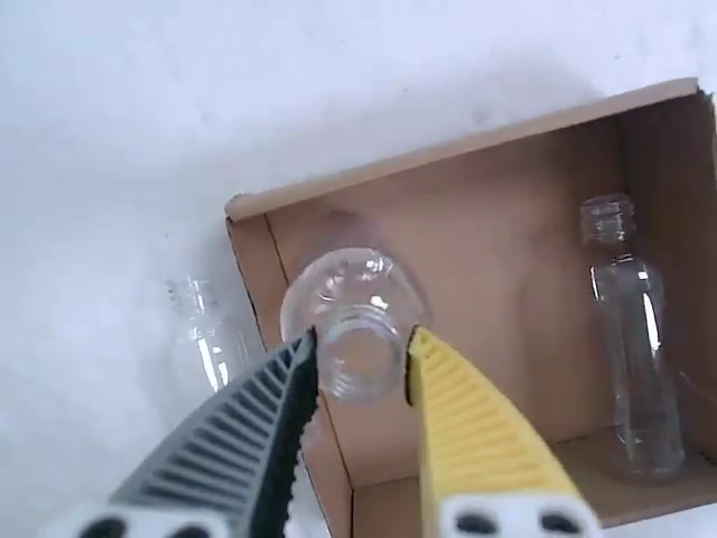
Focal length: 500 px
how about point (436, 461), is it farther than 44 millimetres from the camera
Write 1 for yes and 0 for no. 1
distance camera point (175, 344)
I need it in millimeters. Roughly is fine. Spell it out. Two hundred thirteen millimetres
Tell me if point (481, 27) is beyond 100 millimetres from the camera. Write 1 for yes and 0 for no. 1
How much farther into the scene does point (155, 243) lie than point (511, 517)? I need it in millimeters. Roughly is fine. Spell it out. One hundred twenty-five millimetres
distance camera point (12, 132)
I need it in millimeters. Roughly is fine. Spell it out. One hundred ninety-one millimetres
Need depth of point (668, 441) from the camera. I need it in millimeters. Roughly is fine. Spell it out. Two hundred one millimetres
